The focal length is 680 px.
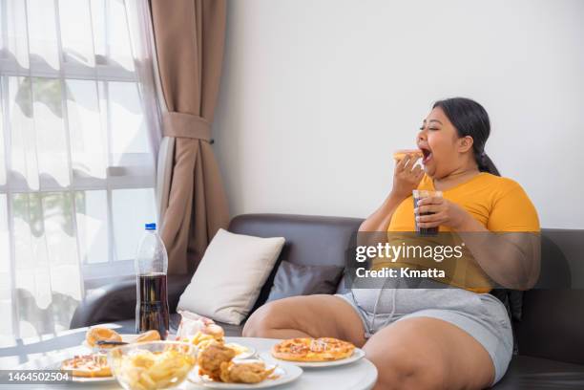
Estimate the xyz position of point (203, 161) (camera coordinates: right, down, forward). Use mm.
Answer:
(-481, -185, 3705)

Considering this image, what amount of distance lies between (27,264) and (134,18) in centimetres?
135

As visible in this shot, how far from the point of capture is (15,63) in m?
3.12

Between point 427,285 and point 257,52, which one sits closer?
point 427,285

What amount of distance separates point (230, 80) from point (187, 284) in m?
1.23

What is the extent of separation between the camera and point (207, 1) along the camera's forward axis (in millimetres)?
3678

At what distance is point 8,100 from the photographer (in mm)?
3102

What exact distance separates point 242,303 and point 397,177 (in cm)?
96

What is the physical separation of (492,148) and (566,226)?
0.41 metres

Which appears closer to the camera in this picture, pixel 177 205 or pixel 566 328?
pixel 566 328

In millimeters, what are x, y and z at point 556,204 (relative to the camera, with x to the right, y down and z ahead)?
(919, 31, 2359)

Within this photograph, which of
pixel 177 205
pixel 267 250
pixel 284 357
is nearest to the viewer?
pixel 284 357

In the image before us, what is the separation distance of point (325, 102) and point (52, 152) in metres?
1.32

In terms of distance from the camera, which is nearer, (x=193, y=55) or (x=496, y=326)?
(x=496, y=326)

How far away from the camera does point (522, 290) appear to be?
84.5 inches

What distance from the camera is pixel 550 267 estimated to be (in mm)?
2168

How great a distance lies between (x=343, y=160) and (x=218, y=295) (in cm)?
84

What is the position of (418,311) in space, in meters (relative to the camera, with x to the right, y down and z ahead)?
(0.39, 0.35, 2.07)

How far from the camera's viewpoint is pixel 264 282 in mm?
2975

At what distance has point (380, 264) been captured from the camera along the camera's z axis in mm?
2311

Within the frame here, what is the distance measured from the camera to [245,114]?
370cm

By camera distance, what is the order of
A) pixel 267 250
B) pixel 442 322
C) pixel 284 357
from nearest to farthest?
pixel 284 357, pixel 442 322, pixel 267 250

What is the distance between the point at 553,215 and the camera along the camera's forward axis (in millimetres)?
2365
